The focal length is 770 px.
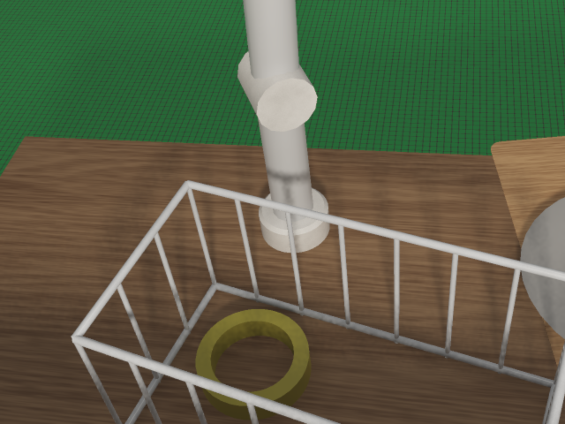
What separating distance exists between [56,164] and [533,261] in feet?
1.875

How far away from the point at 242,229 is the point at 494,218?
0.946 feet

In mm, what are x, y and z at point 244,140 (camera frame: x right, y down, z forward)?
(-114, -216, 2346)

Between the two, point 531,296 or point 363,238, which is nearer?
point 531,296

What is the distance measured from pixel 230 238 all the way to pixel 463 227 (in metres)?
0.249

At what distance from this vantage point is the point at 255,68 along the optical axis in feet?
2.191

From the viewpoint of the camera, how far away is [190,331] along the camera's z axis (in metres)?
0.749

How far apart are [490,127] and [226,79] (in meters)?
0.882

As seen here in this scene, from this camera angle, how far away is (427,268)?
2.548 feet

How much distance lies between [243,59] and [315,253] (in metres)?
0.222

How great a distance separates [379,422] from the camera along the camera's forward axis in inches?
26.17

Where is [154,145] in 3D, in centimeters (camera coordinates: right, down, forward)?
(-15.9, -8.3, 95.9)

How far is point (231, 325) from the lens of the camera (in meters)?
0.724

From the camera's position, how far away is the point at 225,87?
254.9cm

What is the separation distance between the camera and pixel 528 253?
2.488 feet

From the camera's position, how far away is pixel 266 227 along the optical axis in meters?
0.798

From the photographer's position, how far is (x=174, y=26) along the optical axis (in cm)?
284.0

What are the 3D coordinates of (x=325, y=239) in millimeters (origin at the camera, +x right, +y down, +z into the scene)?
(46, 30, 819)

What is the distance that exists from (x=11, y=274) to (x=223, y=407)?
30.3 centimetres
